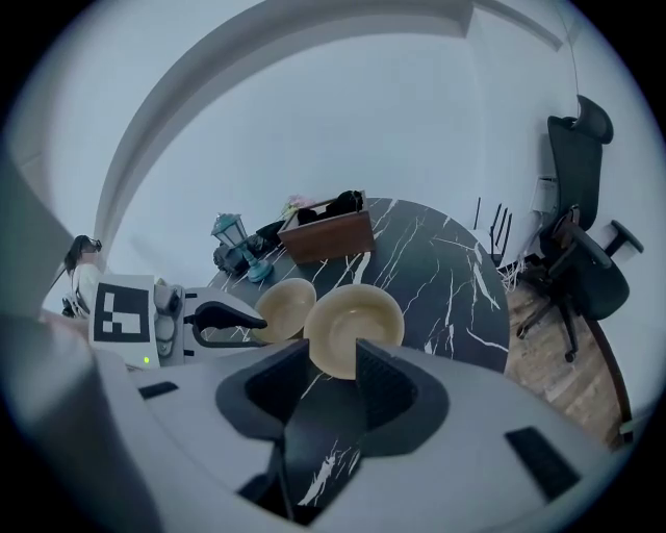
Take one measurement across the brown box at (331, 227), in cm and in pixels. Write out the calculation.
True span ~ 19.3 cm
Endpoints: (279, 237), (370, 220)
Span in pixels = sqrt((370 - 279)**2 + (237 - 220)**2) = 93 px
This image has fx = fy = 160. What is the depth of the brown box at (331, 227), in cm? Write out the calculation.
Distance from the camera = focal length * true span / span in pixels = 160 * 19.3 / 93 = 33.2 cm
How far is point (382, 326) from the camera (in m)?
0.190
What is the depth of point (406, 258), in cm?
28.3
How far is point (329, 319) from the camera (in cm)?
20.8
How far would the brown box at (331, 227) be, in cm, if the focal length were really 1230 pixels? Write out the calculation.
Distance from the camera = focal length * true span / span in pixels = 1230 * 19.3 / 93 = 255.3 cm
